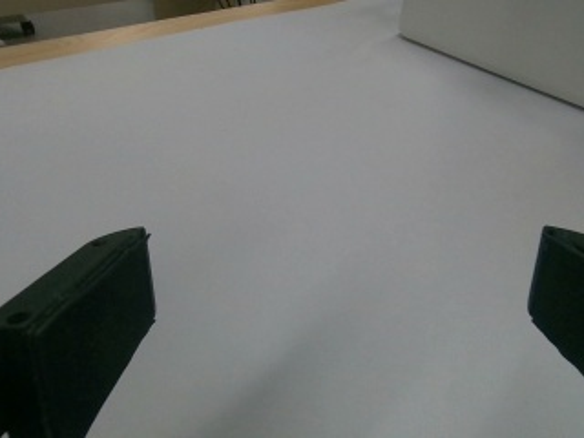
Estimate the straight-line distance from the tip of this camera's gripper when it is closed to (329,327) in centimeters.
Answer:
7.2

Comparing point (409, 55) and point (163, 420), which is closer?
point (163, 420)

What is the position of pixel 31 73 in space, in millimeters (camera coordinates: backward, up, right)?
(-312, 114, -204)

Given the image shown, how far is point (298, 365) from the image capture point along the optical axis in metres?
0.159

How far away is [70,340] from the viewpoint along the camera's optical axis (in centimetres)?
6.3

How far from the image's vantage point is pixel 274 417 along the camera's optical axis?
0.144 m

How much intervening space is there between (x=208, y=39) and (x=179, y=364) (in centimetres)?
34.0

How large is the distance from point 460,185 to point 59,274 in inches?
9.62

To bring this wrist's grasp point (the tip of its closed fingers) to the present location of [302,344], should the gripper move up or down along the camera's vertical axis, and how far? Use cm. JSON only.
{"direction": "down", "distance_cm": 4.5}

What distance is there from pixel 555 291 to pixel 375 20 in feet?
1.576

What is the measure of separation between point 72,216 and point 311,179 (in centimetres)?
13.5

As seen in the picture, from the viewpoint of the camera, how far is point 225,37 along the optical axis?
0.403m

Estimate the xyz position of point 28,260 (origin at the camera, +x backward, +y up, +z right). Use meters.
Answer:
(-0.185, -0.019, -0.122)

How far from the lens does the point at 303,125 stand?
0.964 feet

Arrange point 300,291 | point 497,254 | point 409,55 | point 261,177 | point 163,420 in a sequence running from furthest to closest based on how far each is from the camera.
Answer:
point 409,55 > point 261,177 > point 497,254 > point 300,291 > point 163,420

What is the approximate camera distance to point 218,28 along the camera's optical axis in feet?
1.379

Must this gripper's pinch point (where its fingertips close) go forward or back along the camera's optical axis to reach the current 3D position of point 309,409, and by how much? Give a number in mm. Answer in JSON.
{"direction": "forward", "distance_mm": 34}

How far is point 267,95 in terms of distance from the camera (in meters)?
0.323

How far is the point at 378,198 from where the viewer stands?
0.241 meters

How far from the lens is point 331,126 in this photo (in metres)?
0.296

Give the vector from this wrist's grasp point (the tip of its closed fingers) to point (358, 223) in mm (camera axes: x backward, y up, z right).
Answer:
(-109, 5, 26)

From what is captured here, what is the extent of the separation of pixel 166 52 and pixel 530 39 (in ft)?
1.095

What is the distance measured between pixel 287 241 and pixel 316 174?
0.207 feet

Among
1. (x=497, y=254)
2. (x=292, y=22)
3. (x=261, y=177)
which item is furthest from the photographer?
(x=292, y=22)

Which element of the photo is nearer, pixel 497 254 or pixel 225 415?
pixel 225 415

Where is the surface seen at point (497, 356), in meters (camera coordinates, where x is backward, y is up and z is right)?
(-0.169, -0.060, 0.089)

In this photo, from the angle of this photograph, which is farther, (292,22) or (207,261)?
(292,22)
